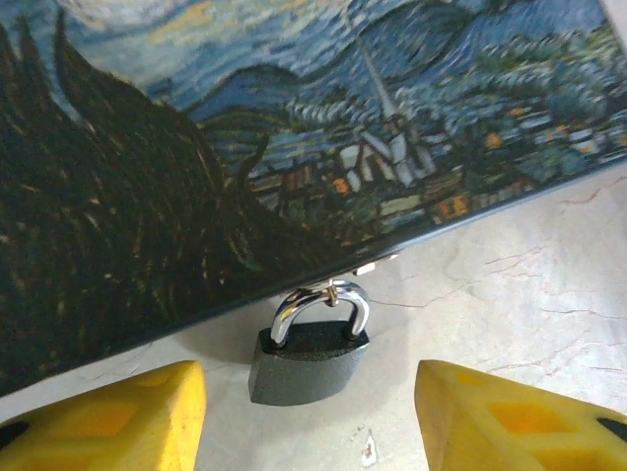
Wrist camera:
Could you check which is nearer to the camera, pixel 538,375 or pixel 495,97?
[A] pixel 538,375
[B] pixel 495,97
B
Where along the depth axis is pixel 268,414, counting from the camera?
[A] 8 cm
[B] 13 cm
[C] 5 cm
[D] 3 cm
B
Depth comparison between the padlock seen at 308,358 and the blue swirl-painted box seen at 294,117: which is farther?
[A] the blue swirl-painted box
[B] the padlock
B
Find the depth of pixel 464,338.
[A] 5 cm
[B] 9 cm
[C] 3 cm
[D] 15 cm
D
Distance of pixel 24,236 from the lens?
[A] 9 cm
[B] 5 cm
B
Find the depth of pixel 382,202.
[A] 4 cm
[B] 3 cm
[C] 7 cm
C
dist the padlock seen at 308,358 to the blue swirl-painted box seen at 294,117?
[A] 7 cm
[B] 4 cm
A
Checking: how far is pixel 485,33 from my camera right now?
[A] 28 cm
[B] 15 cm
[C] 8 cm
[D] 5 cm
C
